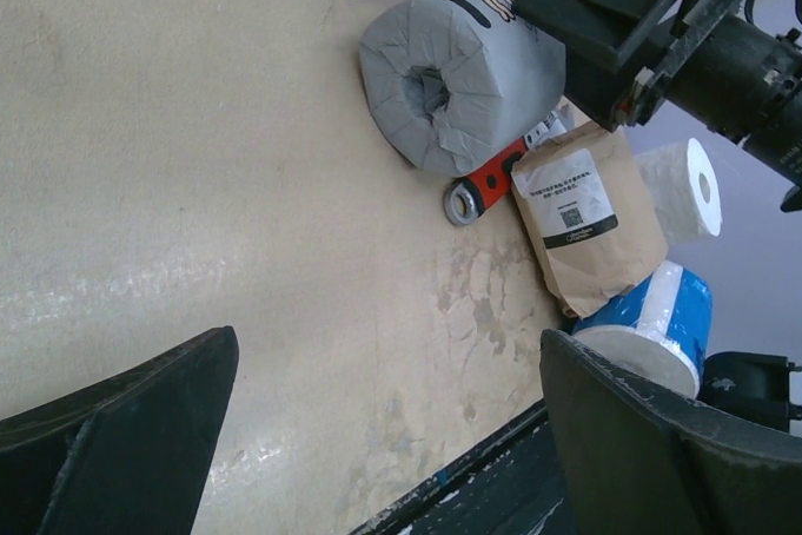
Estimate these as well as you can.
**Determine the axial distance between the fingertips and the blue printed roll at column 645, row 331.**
139 mm

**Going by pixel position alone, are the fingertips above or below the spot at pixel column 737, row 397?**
above

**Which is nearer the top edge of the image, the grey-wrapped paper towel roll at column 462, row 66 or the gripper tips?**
the grey-wrapped paper towel roll at column 462, row 66

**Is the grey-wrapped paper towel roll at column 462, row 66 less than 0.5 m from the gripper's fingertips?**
yes

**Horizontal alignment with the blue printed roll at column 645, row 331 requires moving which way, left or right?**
right

